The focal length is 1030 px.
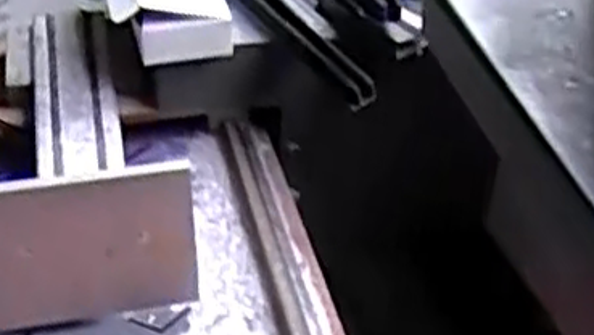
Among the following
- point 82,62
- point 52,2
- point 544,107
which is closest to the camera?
point 544,107

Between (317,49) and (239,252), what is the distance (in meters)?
0.221

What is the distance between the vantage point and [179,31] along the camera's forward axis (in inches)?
41.87

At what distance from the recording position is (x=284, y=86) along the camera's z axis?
43.81 inches

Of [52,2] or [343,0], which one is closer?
[343,0]

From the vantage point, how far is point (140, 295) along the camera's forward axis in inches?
35.52

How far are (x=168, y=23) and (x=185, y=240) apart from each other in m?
0.283

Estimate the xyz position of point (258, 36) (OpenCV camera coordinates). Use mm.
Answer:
(-41, -138, 1097)

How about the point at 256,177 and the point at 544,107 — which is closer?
the point at 544,107

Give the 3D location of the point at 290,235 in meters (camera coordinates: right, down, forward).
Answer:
(-0.006, 0.068, 1.023)

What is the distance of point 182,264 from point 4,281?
148 millimetres

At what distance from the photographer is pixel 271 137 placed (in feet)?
3.800

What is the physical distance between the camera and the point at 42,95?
1.090 meters

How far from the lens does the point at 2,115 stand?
111.9cm

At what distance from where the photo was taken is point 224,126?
1.146 m

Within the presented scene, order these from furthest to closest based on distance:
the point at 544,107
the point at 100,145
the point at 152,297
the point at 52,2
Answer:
the point at 52,2 > the point at 100,145 > the point at 152,297 > the point at 544,107

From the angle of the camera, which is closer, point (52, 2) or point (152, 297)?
point (152, 297)

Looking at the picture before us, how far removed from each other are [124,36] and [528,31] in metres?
0.828

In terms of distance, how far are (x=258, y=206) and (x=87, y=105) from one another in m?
0.202

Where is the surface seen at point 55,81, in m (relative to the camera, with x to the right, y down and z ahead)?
(-0.254, -0.090, 1.095)

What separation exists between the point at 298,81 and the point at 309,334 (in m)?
0.318

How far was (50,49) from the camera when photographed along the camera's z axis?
1154mm

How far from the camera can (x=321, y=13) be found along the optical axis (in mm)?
1178
